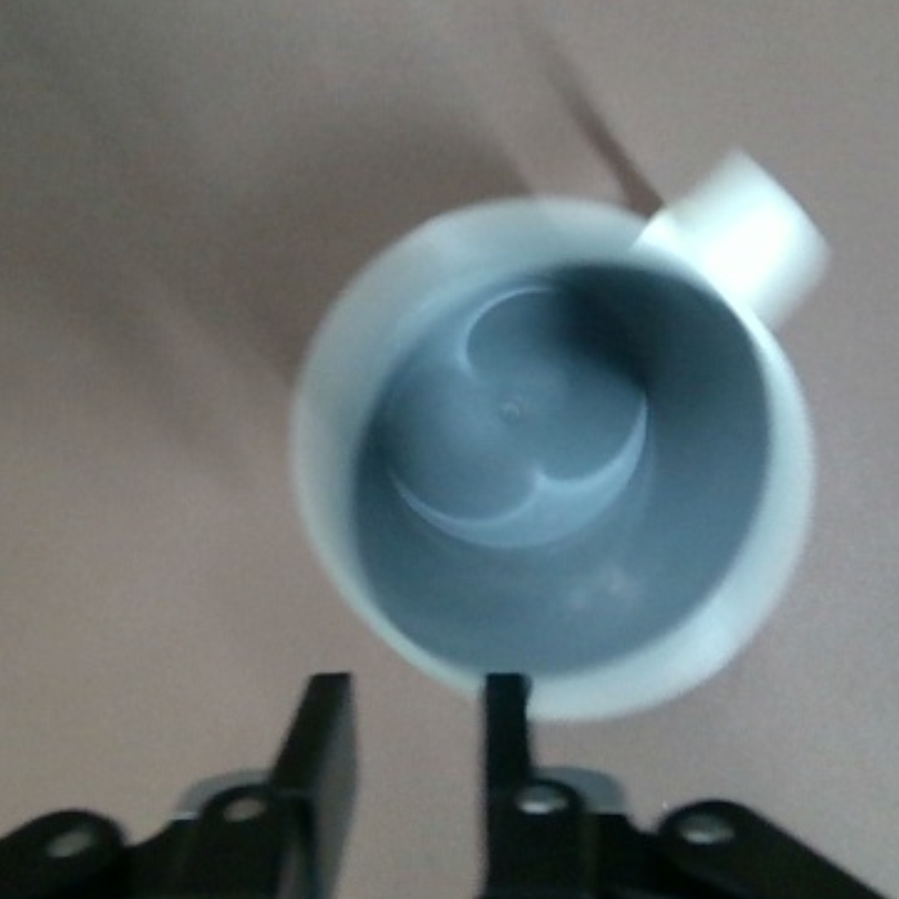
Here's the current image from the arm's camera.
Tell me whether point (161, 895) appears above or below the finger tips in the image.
below

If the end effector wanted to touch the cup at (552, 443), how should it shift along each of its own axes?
right: 3.0 centimeters, up: 3.0 centimeters, forward: 9.7 centimeters

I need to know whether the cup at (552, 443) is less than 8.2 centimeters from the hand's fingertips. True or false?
false

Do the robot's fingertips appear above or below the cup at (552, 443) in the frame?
below

